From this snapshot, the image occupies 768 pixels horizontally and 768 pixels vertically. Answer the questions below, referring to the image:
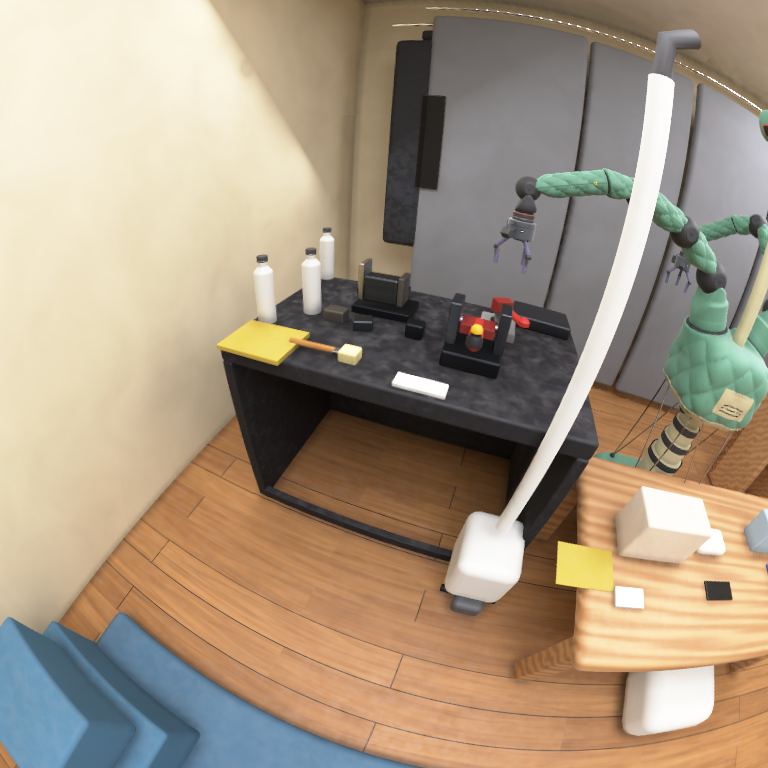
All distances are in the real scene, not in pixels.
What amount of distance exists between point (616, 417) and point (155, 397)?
2.599m

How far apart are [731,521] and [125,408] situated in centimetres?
233.4

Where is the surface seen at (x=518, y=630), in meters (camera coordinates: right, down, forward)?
(0.479, 0.877, 0.936)

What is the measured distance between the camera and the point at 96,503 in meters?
0.923

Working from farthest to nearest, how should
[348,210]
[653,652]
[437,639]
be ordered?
1. [348,210]
2. [437,639]
3. [653,652]

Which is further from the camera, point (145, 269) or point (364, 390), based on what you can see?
point (145, 269)

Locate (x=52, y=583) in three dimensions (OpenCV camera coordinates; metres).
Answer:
(-1.224, 0.737, 0.680)

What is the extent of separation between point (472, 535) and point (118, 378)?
4.327 feet

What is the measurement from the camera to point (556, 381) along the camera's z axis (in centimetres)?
88.3

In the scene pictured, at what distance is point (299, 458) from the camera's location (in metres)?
1.552

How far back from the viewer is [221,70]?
85.6 centimetres

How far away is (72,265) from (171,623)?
1.228 m

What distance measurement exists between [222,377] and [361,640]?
1319mm

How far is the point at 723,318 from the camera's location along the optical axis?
697 millimetres

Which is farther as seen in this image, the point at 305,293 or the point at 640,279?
the point at 640,279

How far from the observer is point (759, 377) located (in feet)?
2.020

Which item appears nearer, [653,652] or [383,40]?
[653,652]

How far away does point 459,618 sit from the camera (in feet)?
3.243

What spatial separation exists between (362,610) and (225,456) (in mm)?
959

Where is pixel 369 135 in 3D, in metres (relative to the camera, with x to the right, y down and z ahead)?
(-0.104, -1.788, 2.022)

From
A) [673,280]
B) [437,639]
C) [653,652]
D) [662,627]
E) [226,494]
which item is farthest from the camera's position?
[673,280]

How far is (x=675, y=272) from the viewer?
58.97 inches

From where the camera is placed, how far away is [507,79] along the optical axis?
1277mm
